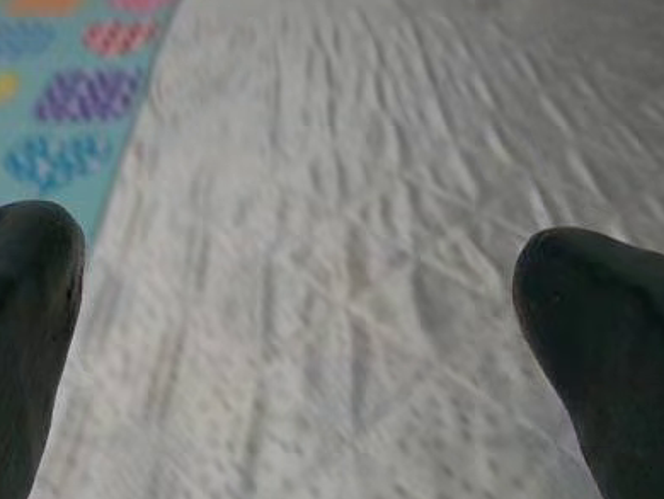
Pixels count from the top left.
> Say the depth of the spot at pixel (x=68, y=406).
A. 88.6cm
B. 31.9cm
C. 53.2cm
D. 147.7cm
C. 53.2cm
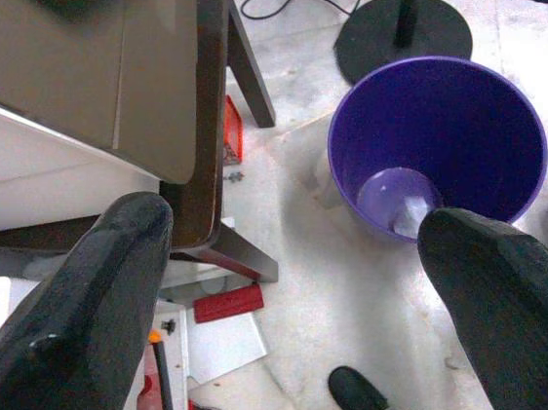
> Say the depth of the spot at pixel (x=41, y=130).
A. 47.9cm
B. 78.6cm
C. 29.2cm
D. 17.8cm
D. 17.8cm
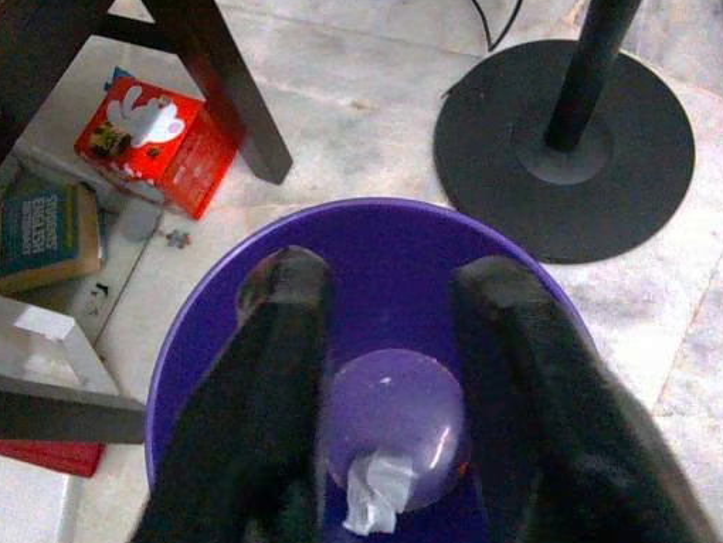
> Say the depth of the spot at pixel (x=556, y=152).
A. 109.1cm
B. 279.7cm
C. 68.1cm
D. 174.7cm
C. 68.1cm
